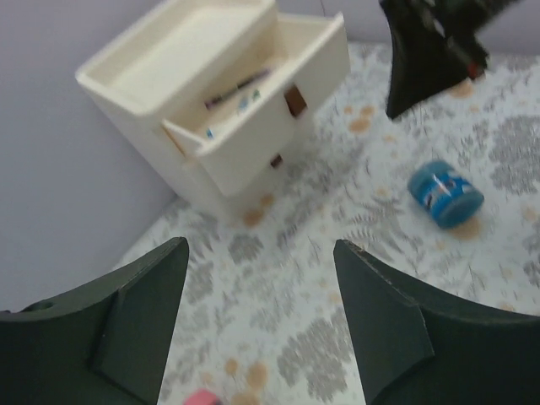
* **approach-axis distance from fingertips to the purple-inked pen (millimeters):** 351
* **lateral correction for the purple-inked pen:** left
